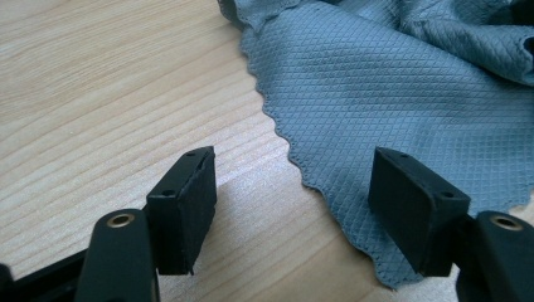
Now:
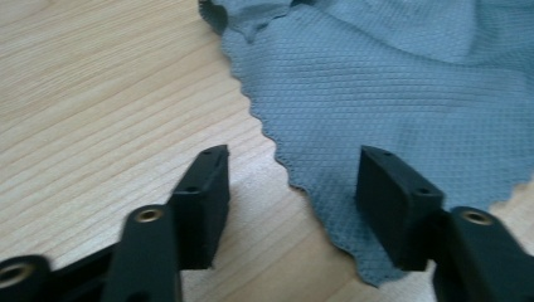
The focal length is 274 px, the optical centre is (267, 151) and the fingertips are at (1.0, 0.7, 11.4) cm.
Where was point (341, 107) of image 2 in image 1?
[357, 105]
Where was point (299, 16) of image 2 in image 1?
[317, 7]
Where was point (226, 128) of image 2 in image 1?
[251, 126]
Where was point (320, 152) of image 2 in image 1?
[334, 153]
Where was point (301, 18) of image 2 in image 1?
[319, 8]
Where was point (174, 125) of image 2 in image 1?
[198, 121]
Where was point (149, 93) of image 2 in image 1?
[173, 88]
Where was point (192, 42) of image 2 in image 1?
[216, 37]
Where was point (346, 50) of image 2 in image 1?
[367, 41]
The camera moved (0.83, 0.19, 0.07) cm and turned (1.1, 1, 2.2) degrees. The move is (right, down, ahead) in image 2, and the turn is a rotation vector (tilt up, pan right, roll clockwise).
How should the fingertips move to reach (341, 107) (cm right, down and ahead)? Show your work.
In image 1: (357, 105)
Lens distortion: small
Without the rotation = (357, 105) rotated by (-1.1, -1, -2.2) degrees = (350, 107)
Disparity in x = 350 - 341 = 9 px, too small to triangulate
Depth ≈ 11.9 cm
Right of the camera = (x - centre x) * depth / focal length = (341 - 267) * 11.9 / 274 = 3.2 cm
Down from the camera = (y - centre y) * depth / focal length = (107 - 151) * 11.9 / 274 = -1.9 cm
From the fingertips = (right, down, depth) - fingertips = (3.2, -1.9, 11.9) - (1.0, 0.7, 11.4) = (2.2, -2.6, 0.5) cm
Would closing now pinch that exact spot? no
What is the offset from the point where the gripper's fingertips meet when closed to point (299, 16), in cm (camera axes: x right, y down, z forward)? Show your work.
In image 1: (317, 7)
Lens distortion: small
Without the rotation = (317, 7) rotated by (-1.1, -1, -2.2) degrees = (306, 12)
Disparity in x = 306 - 299 = 7 px, too small to triangulate
Depth ≈ 15.4 cm
Right of the camera = (x - centre x) * depth / focal length = (299 - 267) * 15.4 / 274 = 1.8 cm
Down from the camera = (y - centre y) * depth / focal length = (16 - 151) * 15.4 / 274 = -7.6 cm
From the fingertips = (right, down, depth) - fingertips = (1.8, -7.6, 15.4) - (1.0, 0.7, 11.4) = (0.8, -8.3, 4.0) cm
Would closing now pinch that exact spot? no
